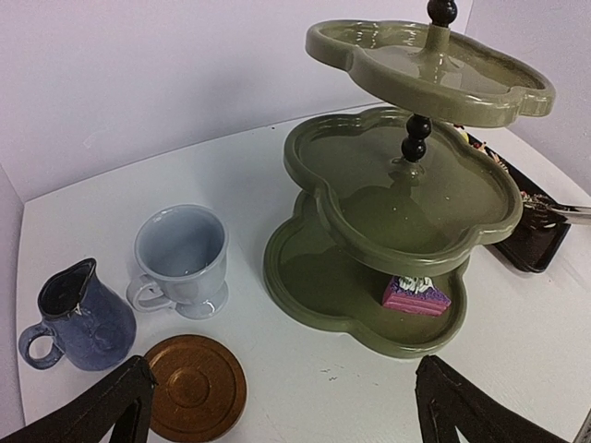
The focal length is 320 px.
(1) If the camera pans right, does the purple-iced cake leave the frame later or earlier than whatever is at the centre right now?
Solution: Later
(2) Suppose a pointer is wrongly resting on the dark-blue cup instead of the purple-iced cake. To fix it, should it slide right or left in the picture?
Solution: Right
(3) Would pulling the dark-blue cup to the left bring it closer to the centre of the photo?
Solution: No
